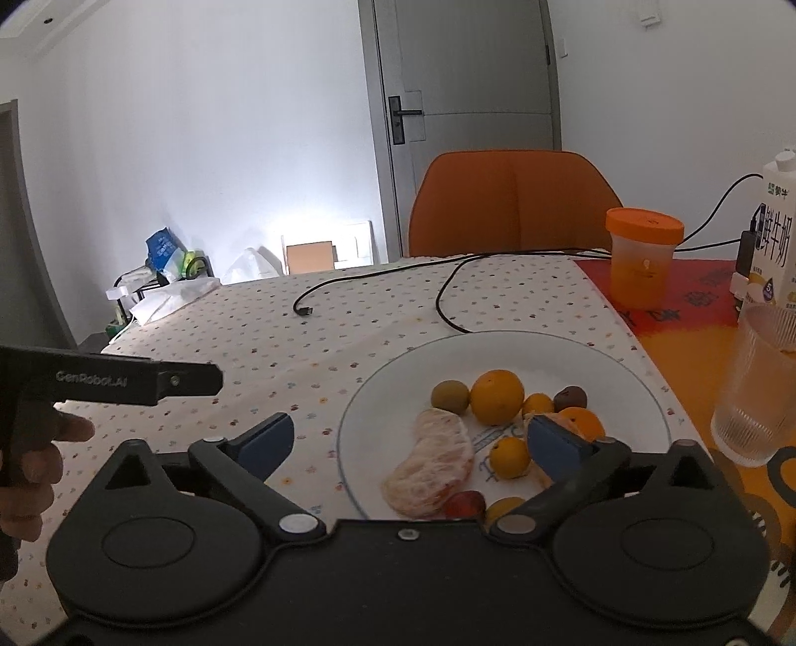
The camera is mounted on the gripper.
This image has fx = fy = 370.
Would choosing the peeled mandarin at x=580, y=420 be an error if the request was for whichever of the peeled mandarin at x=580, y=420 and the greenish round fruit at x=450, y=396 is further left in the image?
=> Yes.
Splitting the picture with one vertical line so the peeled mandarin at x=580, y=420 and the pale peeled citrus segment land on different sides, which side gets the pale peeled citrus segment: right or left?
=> Left.
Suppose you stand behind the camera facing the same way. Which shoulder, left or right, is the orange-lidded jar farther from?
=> Left.
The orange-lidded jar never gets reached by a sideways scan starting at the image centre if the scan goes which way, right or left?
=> Left.
